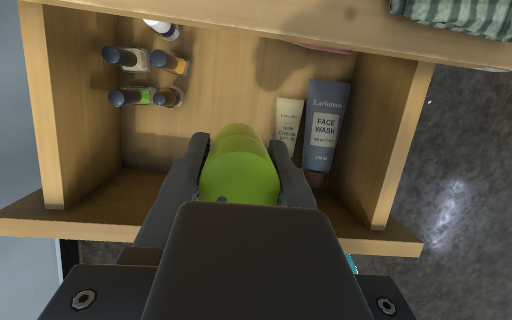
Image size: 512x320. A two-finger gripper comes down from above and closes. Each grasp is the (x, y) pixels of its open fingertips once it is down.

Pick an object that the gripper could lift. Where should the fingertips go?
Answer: [[166, 80], [175, 114]]

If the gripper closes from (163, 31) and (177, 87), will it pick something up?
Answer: Yes

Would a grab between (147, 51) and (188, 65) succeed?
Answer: Yes

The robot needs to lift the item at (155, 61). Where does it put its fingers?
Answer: [[164, 79], [176, 44]]

